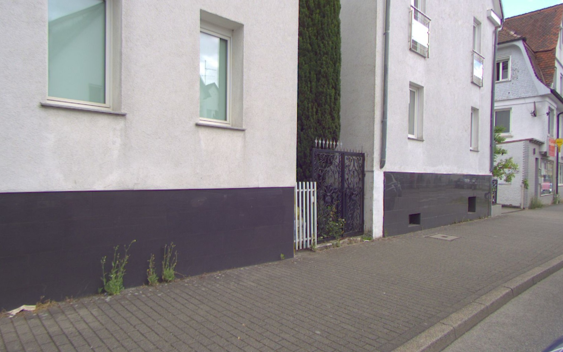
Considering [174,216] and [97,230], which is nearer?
[97,230]

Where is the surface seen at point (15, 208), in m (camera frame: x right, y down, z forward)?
(-2.52, 0.29, 3.29)

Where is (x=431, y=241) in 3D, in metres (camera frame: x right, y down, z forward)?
(3.25, 1.37, 8.35)

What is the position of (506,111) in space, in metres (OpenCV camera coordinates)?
(13.17, -3.63, 22.94)

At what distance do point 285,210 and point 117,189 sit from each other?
280cm

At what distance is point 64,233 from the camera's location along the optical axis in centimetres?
358

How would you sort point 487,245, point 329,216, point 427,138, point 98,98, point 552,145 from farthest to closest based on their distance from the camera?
point 552,145
point 427,138
point 487,245
point 329,216
point 98,98

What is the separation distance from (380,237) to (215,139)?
4901mm

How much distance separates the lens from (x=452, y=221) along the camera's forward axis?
38.3 feet

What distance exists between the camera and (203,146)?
4.89m

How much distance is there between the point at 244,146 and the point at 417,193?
19.9 ft

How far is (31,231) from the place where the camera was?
11.1 ft

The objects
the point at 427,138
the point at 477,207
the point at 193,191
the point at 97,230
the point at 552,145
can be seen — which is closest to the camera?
the point at 97,230

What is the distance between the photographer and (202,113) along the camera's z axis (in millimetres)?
5193

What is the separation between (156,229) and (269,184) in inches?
80.7

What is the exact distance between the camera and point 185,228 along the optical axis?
15.3ft

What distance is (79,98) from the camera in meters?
4.00

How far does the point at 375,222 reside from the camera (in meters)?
8.39

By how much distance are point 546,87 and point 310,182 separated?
2020 centimetres

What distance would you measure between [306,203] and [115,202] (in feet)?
11.8

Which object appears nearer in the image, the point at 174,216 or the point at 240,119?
the point at 174,216

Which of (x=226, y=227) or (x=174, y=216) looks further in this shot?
(x=226, y=227)

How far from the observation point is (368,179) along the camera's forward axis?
8481 mm
